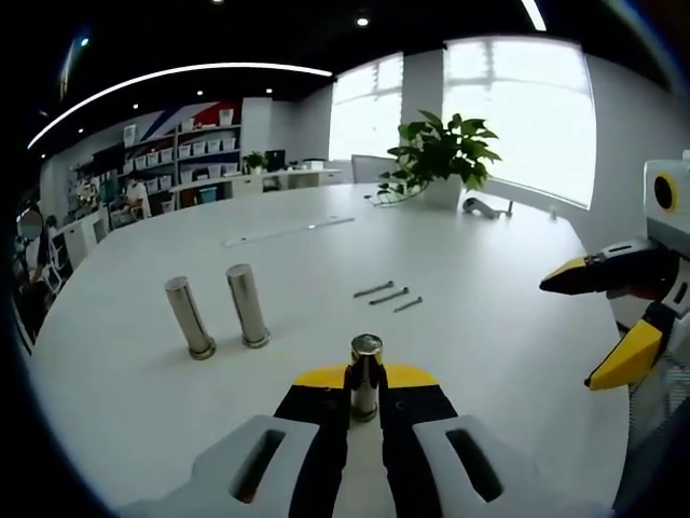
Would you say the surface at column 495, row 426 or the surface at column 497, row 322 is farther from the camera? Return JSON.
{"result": "surface at column 497, row 322"}

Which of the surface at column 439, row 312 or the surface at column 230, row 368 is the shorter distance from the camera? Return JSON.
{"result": "surface at column 230, row 368"}

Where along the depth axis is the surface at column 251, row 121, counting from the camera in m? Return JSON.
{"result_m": 4.153}

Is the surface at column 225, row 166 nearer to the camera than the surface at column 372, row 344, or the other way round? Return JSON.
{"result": "surface at column 372, row 344"}

